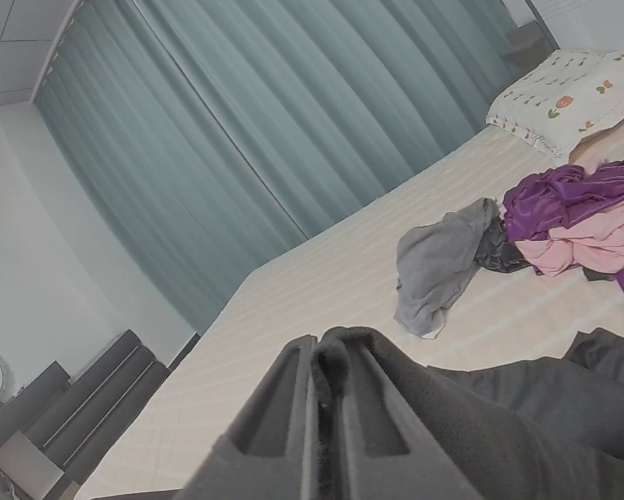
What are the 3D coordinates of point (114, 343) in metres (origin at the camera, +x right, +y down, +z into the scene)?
(-1.614, 0.828, 2.250)

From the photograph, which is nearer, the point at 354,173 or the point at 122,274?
the point at 354,173

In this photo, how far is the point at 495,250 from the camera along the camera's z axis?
0.523 m

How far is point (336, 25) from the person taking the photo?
1.285 metres

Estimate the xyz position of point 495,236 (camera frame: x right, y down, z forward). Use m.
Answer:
(0.355, -0.013, 0.534)

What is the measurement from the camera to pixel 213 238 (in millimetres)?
2202

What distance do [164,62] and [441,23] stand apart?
5.628 feet

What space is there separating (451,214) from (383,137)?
1.098m

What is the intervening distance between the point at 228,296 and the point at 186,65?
1765 millimetres

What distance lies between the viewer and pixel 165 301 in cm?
274.8

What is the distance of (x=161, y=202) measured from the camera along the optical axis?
7.160 ft

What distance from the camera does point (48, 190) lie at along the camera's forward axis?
2111 millimetres

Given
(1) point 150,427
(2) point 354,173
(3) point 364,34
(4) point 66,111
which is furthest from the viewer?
(4) point 66,111

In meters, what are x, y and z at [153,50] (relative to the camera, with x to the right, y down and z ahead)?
(-1.080, -1.271, 1.579)

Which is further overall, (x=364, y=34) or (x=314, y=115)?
(x=314, y=115)

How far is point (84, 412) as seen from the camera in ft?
5.964

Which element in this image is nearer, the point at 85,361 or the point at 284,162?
the point at 284,162

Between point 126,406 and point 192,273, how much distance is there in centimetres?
120.1

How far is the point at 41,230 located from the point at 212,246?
1.660m

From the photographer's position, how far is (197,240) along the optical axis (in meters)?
2.259

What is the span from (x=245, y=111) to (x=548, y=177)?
5.362ft

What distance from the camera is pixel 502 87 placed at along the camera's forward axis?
124.7 cm

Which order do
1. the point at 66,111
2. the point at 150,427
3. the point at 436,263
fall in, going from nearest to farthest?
the point at 436,263
the point at 150,427
the point at 66,111
